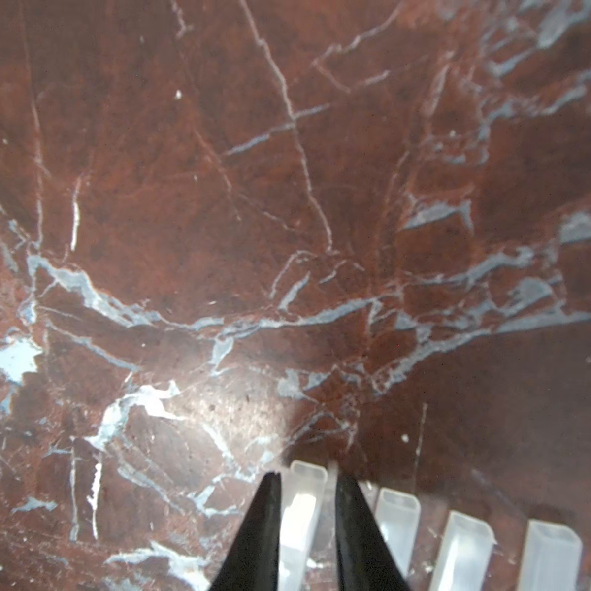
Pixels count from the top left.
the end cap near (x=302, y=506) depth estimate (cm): 10
